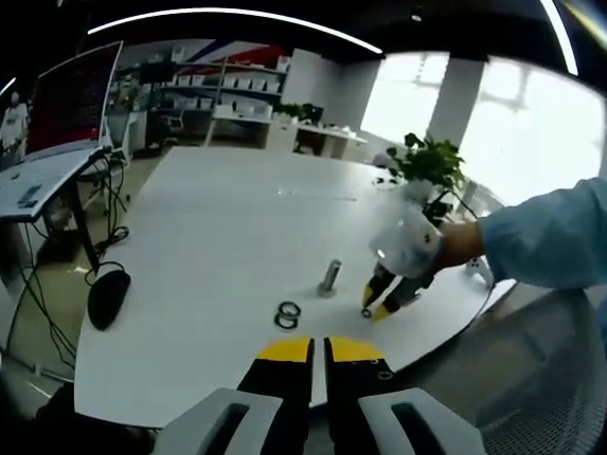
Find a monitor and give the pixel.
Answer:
[73,96]

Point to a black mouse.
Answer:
[108,295]

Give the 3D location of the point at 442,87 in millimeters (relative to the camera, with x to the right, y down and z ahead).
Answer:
(2116, -2233, 2492)

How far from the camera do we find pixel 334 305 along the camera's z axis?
37.6 cm

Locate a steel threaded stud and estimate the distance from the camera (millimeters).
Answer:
(329,276), 377 millimeters

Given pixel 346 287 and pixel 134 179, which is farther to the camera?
pixel 134 179

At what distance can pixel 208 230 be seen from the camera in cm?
48.3

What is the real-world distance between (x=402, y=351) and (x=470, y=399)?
18.1cm

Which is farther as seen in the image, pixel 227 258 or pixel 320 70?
pixel 320 70

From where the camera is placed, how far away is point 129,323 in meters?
0.242

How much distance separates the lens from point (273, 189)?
749mm

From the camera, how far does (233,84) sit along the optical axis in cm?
430.7

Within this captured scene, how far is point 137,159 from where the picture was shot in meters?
3.059

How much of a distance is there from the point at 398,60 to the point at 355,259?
5.005 metres

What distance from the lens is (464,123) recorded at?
2.260m

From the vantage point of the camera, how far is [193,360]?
235mm

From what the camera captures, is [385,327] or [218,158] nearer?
[385,327]

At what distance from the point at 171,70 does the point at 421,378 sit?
4.335 m

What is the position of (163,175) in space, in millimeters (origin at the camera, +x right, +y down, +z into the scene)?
(-518, -198, 700)

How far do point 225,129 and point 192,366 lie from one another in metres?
5.251

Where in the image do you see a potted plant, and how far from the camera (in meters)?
(428, 160), 0.968 meters

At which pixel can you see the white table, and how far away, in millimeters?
(216, 234), 476 millimeters
